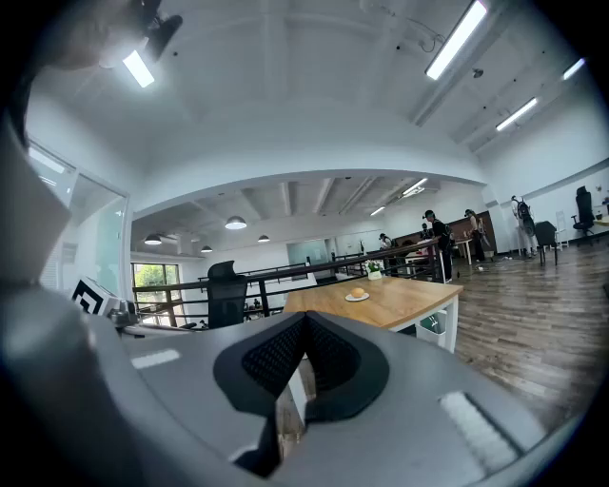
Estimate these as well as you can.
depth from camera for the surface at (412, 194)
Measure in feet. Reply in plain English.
It's roughly 14.4ft from the lens.

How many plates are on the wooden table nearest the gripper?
One

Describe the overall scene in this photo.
A wide fisheye view shows a bright, open indoor space with white walls, a white beamed ceiling and a wood-look floor. A wooden-topped table holding a plate of food stands beyond the gripper, next to a dark railing. Several people are standing in the background on the right.

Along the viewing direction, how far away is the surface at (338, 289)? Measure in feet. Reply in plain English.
About 3.9ft from the camera.

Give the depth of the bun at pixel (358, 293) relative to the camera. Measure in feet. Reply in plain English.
That's 2.8ft.

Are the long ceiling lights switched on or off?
Switched on

